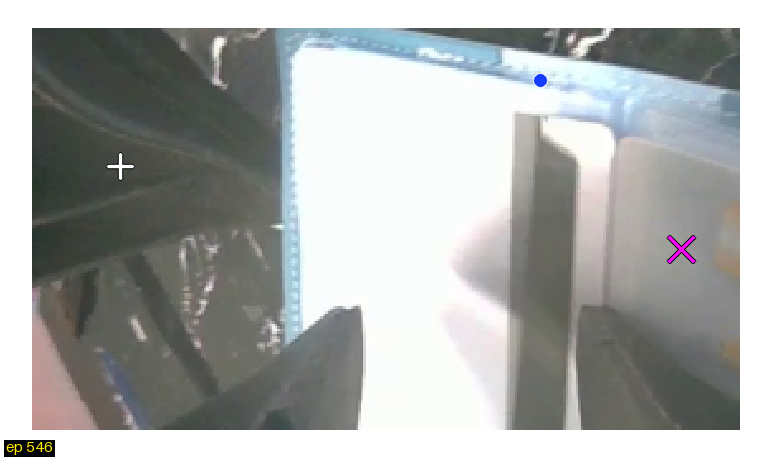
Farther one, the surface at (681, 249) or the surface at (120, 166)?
surface at (120, 166)

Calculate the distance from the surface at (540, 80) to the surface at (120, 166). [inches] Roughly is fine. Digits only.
4

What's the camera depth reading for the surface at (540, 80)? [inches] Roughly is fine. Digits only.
6

